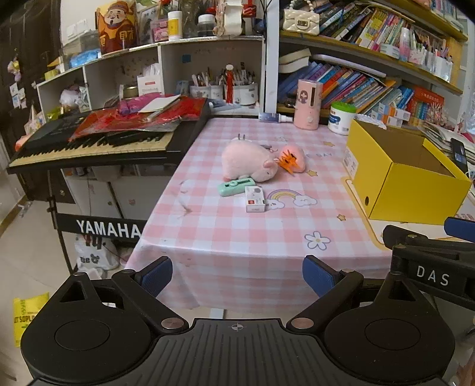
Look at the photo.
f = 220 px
**in this photo, which way does the black keyboard seen at [98, 139] have to slide to end up at the mint green case seen at [236, 186]: right or left?**
right

**In this photo, with respect to the small white box seen at [254, 199], does the black keyboard seen at [98, 139] appear left or right?**
left

**Compared with the black keyboard seen at [98, 139], which side is the pink plush pig on in the image, left or right?**
right

**Determine if the mint green case seen at [236, 186] sits right or left of the white tub seen at [341, 117] in the picture.**
left

**in terms of distance from the camera, is the mint green case seen at [236, 186] farther or closer than the white tub seen at [341, 117]?**
closer

**Horizontal position check: is the pink plush pig right or left of the open yellow cardboard box seen at [407, 178] in the image?**
left

**Relative to the pink dispenser seen at [307, 104], where is the pink plush pig seen at [248, 162] along the camera's left/right, up/down and forward/back axes? No need to be exact.**
left by 20 cm, down by 25 cm, back by 23 cm

**To reach the white tub seen at [341, 117] in this image, which way should the mint green case seen at [236, 186] go vertically?**
up

